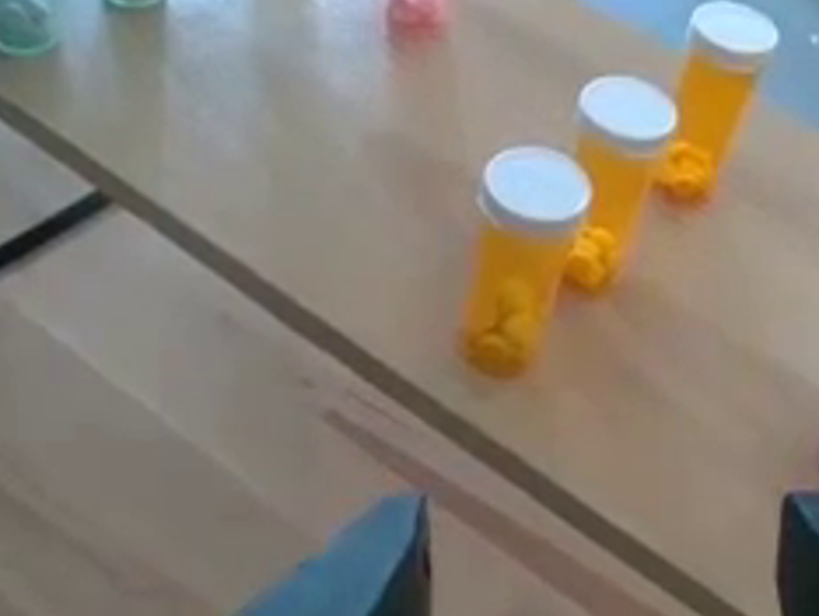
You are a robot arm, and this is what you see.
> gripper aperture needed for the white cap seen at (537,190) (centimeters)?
2.4 cm
